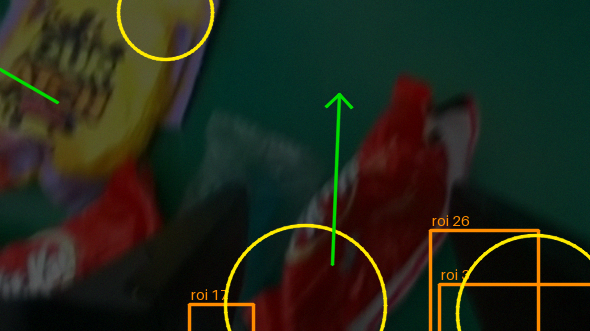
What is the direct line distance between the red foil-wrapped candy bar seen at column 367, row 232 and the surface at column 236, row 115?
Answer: Around 5.7 cm, point to point.
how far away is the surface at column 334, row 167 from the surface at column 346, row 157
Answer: About 0.5 cm, straight-line.
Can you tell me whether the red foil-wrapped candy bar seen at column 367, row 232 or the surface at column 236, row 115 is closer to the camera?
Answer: The red foil-wrapped candy bar seen at column 367, row 232 sits closer.
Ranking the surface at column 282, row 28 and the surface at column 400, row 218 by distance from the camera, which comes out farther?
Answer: Looks like the surface at column 282, row 28.
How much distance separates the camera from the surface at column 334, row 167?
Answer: The depth is 14.1 cm.
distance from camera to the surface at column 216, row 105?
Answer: About 15.1 cm from the camera.
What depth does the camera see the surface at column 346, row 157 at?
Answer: Roughly 14.0 cm from the viewpoint.
